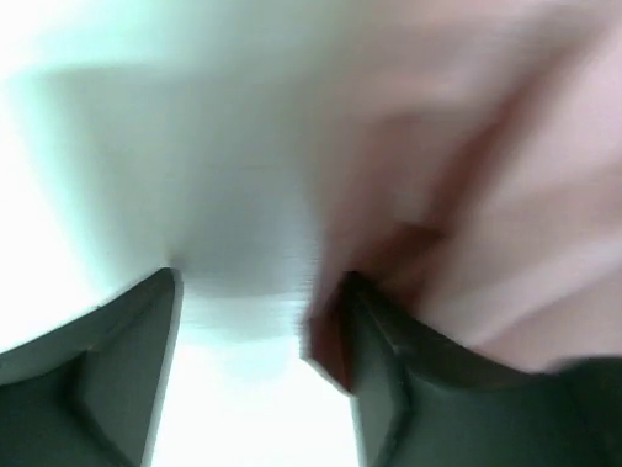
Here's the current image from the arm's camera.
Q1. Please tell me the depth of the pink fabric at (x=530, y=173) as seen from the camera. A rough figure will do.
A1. around 12 centimeters

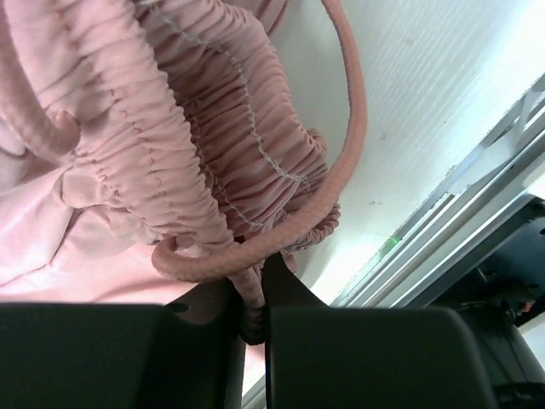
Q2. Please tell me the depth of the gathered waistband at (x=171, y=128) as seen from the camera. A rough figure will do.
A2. around 9 centimeters

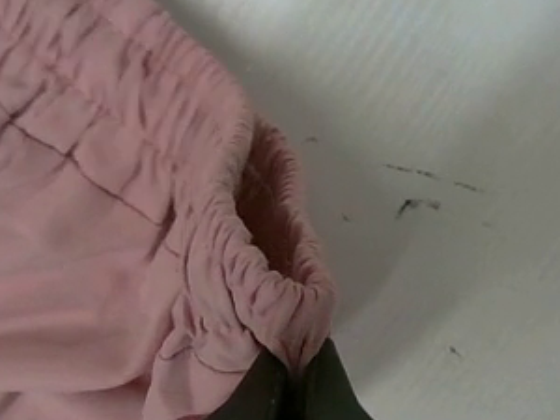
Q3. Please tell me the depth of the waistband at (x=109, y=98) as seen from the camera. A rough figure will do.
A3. around 21 centimeters

